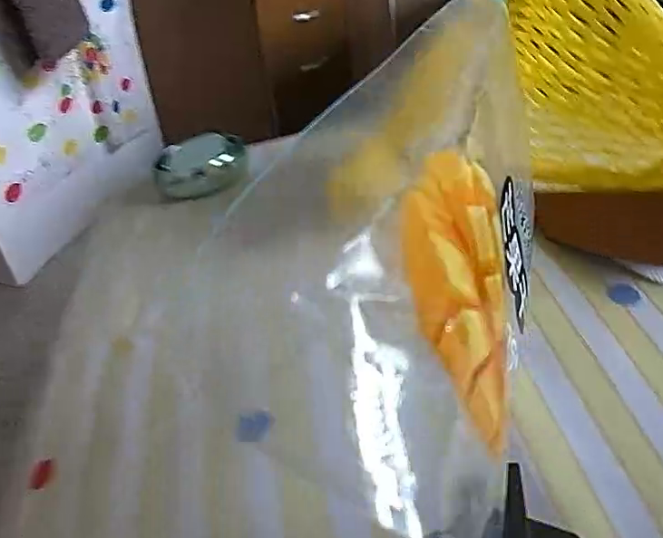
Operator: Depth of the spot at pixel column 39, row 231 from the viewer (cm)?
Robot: About 131.2 cm from the camera.
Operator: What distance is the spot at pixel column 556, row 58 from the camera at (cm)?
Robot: Close to 25.5 cm.
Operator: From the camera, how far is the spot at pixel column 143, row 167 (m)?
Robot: Roughly 1.590 m.
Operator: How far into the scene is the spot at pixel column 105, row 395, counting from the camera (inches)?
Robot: 9.1 in.
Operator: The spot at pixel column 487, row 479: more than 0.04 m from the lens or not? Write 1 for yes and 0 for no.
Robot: 1
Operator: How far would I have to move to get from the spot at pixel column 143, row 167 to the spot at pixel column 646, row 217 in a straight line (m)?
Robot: I'd say 1.566 m.
